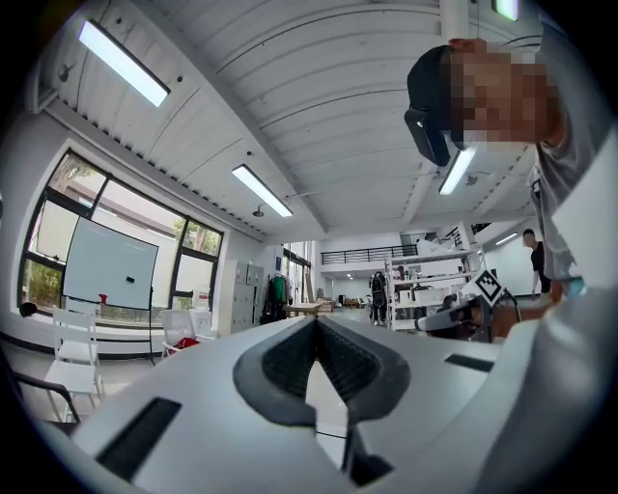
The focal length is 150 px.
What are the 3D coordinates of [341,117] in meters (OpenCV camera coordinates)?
(0.305, -1.287, 1.152)

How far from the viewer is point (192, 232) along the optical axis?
217.1cm

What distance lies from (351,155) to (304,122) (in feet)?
2.25

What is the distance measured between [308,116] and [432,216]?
2.84m

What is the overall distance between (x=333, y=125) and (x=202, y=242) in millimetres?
2820

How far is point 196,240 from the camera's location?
7.413 ft

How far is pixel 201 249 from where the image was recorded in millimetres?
2361

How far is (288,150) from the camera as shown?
161.1 centimetres

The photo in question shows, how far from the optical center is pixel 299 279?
11.462 feet

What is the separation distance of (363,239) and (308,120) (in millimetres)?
2641

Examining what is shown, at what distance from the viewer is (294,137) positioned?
56.99 inches

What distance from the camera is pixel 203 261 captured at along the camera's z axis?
2.41 m

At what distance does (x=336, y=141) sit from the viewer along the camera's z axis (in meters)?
1.44

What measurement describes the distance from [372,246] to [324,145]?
2361 millimetres

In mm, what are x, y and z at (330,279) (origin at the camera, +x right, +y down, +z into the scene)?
(483, 801, 3432)

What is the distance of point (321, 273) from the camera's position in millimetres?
3394

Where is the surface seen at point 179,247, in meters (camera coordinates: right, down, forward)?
(-2.155, 0.022, 1.909)
